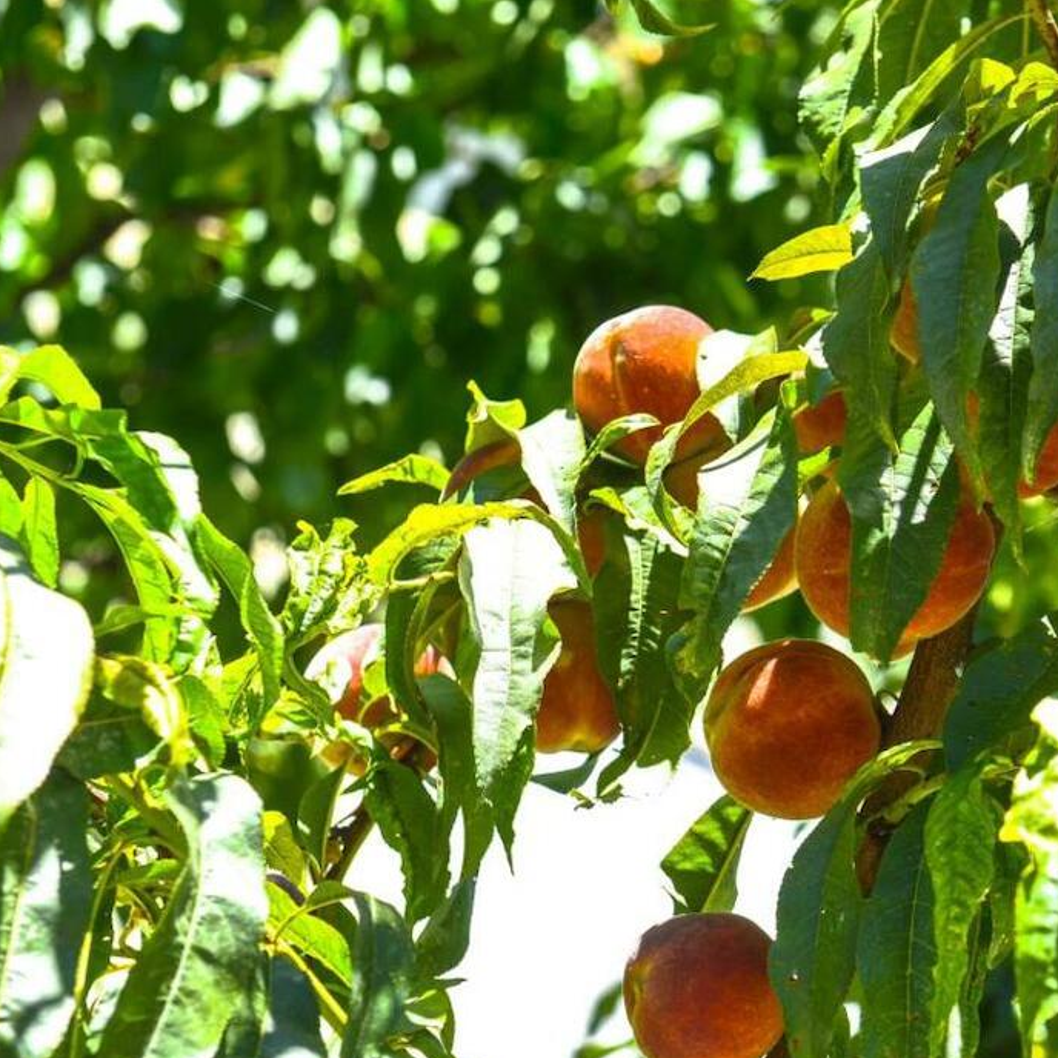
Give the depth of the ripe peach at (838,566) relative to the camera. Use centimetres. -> around 142.1 cm
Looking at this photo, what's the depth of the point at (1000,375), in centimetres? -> around 125.1 cm
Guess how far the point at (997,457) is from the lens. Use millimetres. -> around 1244 mm
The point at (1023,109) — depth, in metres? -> around 1.306 m
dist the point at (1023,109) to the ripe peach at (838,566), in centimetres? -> around 20.4 cm
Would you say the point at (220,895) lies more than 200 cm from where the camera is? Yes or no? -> no
